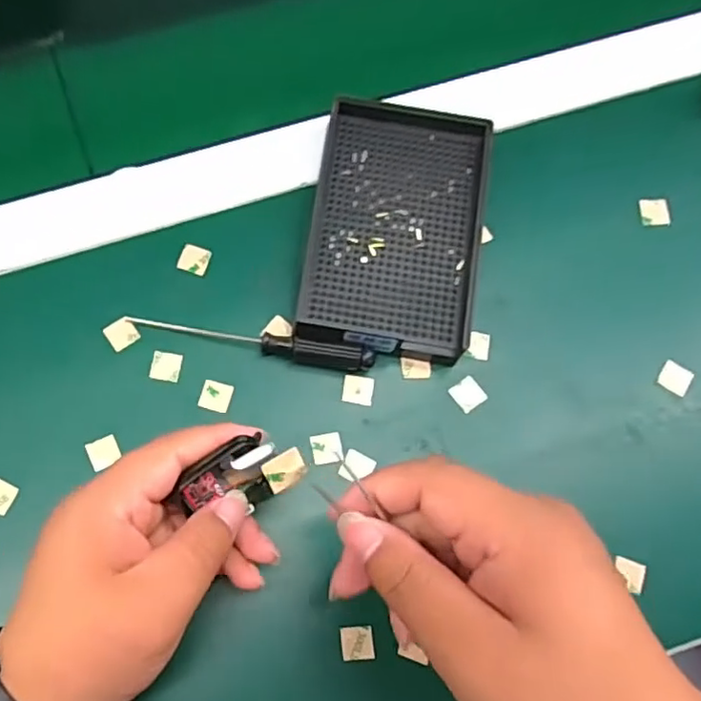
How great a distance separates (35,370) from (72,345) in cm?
2.3

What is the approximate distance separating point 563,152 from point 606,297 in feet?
0.317

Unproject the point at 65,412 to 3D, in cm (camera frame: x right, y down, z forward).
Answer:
(-15.1, 3.3, 30.7)

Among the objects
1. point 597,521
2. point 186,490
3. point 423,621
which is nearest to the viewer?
point 423,621

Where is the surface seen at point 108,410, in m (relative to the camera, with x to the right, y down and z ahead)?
(-0.129, 0.032, 0.312)

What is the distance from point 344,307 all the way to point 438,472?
138 millimetres

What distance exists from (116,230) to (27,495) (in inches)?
6.11

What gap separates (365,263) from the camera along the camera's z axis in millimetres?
349

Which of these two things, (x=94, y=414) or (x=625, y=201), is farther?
(x=625, y=201)

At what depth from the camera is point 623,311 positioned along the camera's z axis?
1.247 feet

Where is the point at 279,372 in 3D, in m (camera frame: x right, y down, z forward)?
(-0.040, 0.013, 0.333)

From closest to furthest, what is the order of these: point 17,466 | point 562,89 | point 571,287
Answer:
1. point 17,466
2. point 571,287
3. point 562,89

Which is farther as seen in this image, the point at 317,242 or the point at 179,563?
the point at 317,242

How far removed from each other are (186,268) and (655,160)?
28.5cm

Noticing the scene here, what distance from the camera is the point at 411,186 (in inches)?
14.62

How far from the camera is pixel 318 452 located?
321 millimetres

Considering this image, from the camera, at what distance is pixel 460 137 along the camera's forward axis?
38.5 cm

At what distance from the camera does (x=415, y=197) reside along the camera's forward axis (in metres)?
0.369

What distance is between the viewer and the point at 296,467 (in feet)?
0.747

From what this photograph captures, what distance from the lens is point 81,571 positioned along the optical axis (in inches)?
8.18

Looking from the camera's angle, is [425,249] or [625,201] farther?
[625,201]

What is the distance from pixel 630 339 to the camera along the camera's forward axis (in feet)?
1.231

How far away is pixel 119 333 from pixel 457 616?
0.225 meters
